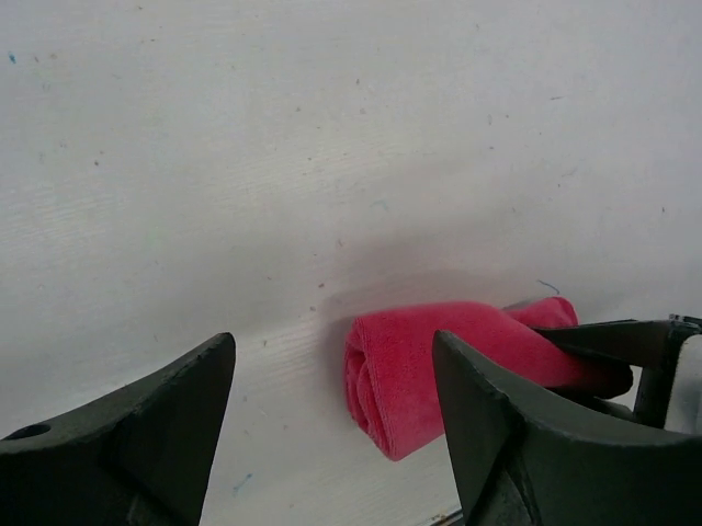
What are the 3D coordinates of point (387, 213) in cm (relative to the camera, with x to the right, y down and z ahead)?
(2.0, -3.6, 28.6)

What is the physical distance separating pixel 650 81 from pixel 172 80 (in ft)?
1.224

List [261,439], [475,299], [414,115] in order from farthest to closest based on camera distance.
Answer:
[475,299]
[414,115]
[261,439]

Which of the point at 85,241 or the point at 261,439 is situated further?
the point at 261,439

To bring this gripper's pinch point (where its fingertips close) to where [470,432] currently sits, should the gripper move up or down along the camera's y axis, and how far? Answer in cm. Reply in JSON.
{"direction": "down", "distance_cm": 1.7}

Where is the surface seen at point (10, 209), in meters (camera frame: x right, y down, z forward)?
(-0.182, -0.030, 0.221)

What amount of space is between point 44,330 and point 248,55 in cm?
19.3

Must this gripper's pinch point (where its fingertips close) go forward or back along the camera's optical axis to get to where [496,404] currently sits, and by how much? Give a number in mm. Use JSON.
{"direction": "back", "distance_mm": 61}

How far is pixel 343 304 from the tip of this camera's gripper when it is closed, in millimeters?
131

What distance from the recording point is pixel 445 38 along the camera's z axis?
0.295m

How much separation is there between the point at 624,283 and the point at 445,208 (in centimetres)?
18.0

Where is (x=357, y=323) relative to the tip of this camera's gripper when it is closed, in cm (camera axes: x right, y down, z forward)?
(0.8, 0.8, 9.3)

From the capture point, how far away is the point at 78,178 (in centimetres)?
23.0

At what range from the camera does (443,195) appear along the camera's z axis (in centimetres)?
29.9

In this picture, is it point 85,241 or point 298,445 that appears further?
point 298,445

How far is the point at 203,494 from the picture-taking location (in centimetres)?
11.7

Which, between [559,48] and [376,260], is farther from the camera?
[559,48]

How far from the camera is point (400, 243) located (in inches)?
11.43

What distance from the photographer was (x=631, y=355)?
0.630 ft

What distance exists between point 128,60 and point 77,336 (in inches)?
6.13

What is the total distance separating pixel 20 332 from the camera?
0.224 metres

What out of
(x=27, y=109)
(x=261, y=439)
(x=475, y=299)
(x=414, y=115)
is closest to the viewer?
(x=27, y=109)

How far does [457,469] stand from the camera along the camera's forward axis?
0.394ft

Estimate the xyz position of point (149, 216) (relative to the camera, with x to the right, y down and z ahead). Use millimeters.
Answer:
(-118, -28, 242)

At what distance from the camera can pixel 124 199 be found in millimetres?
237

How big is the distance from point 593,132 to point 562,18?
0.090m

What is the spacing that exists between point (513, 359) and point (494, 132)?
0.554 feet
